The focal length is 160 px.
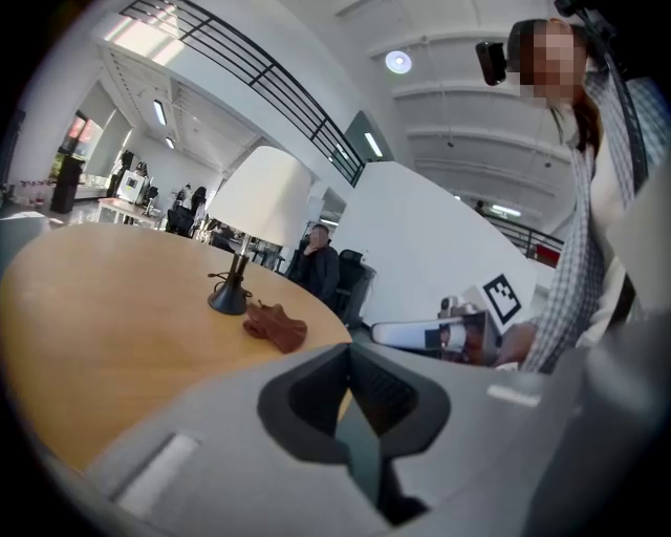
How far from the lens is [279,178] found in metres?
0.246

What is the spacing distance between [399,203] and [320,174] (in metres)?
1.591

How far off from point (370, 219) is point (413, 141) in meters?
3.439

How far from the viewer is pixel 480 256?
183.7 centimetres

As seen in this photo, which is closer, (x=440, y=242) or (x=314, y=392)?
(x=314, y=392)

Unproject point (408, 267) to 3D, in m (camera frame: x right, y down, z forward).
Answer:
(1.080, 0.007, 2.370)

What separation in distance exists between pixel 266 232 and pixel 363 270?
1.598m

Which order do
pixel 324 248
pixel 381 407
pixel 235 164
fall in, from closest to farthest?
pixel 381 407 < pixel 324 248 < pixel 235 164

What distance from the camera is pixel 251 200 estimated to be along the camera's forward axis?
22.9cm

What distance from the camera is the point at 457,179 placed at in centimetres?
409.0

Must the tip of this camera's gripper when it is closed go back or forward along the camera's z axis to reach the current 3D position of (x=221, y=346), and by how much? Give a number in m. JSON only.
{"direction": "forward", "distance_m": 0.096}

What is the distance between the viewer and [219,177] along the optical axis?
4.437 m

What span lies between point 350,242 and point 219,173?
5553mm

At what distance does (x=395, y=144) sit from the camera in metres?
3.700

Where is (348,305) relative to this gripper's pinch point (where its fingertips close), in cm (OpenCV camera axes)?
(10.1, 42.5, 182.0)

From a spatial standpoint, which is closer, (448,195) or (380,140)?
(448,195)

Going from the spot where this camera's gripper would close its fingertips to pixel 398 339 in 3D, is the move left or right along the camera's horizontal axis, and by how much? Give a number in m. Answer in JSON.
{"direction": "right", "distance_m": 0.056}

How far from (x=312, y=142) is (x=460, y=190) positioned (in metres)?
5.061

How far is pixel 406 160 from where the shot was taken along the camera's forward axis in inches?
168.91

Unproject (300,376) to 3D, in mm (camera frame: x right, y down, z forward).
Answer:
(-19, 51, 65)

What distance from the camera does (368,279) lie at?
2305 millimetres

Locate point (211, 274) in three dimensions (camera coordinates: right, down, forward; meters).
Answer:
(-0.320, 0.017, 0.327)

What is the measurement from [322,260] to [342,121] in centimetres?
352.8

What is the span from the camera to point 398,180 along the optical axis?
2.767 meters

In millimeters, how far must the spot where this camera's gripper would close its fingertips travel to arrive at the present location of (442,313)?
170

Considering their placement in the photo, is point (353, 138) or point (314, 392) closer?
point (314, 392)

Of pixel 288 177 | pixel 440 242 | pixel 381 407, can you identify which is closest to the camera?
pixel 381 407
